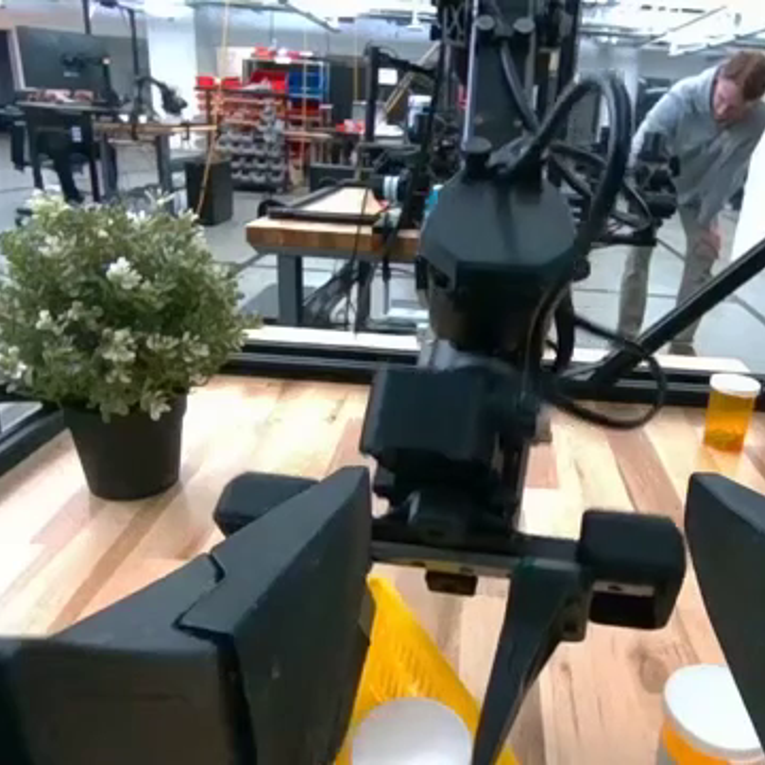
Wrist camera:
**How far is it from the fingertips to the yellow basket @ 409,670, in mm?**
240

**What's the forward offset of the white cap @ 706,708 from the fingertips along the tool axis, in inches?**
4.7

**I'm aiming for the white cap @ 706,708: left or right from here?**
right

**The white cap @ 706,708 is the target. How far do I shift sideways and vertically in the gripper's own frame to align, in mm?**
right: 82, down: 161

